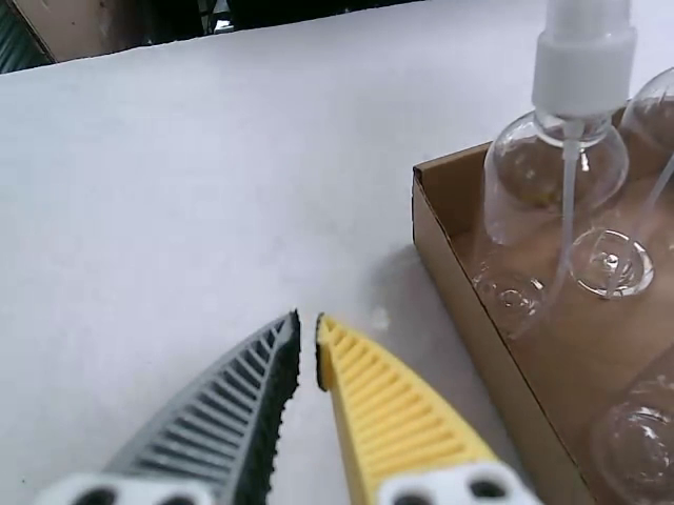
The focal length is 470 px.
How far into the scene is the box at 463,283, counting from the camera (cm)? No need to be exact.
18 cm
Give the depth of the surface at 583,141 relative to the camera. [cm] No need to be exact.
14 cm
Give me the depth of the surface at 376,325. [cm] No need to be exact.
22 cm
Which is nearer in depth, the surface at 519,203 or the surface at 321,430?
the surface at 519,203
If you measured from the camera, how much farther would the surface at 153,140 be than the surface at 311,371 (cm)? No need to be exact.
12 cm
